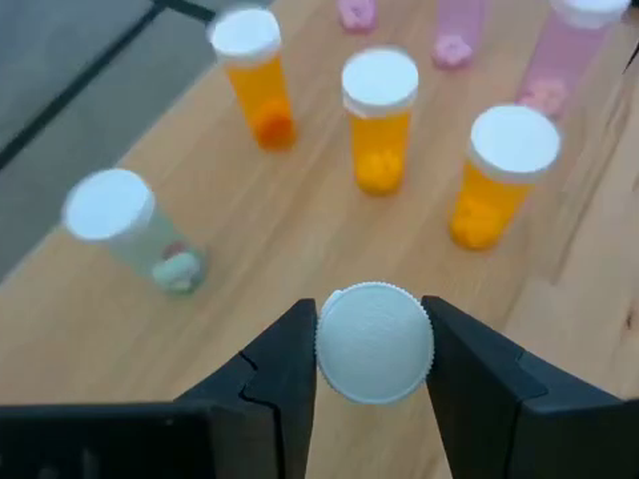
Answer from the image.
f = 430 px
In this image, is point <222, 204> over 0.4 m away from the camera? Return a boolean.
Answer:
false
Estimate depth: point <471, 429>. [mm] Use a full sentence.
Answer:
The distance from the camera to point <471, 429> is 73 mm.
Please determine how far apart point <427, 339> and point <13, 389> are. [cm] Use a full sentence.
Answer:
The actual distance between point <427, 339> and point <13, 389> is close to 17.7 cm.
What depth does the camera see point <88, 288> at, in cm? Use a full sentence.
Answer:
The range from the camera to point <88, 288> is 19.4 cm.
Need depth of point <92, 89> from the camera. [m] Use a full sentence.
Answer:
Point <92, 89> sits 1.615 m from the camera.
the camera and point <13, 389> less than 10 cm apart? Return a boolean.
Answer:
false
